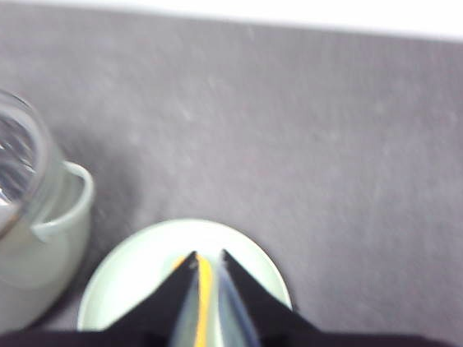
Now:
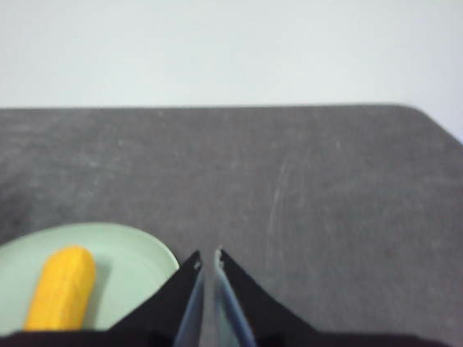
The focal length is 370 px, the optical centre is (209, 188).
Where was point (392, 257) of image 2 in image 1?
out of view
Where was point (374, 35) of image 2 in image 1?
out of view
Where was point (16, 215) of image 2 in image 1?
[126, 182]
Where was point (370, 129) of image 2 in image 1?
out of view
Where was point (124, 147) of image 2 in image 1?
[216, 91]
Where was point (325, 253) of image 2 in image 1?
[417, 279]
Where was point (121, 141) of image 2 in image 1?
[212, 81]
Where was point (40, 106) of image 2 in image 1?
[119, 6]
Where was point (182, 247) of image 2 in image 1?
[281, 247]
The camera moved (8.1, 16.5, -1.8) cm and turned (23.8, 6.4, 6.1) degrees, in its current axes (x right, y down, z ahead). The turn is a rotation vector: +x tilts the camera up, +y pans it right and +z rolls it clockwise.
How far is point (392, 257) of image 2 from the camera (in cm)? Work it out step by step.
Same point in image 1: out of view, so can't triangulate
Depth by eye ≈ 35.7 cm
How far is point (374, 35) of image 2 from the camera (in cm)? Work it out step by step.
Same point in image 1: out of view, so can't triangulate
Depth by eye ≈ 68.6 cm
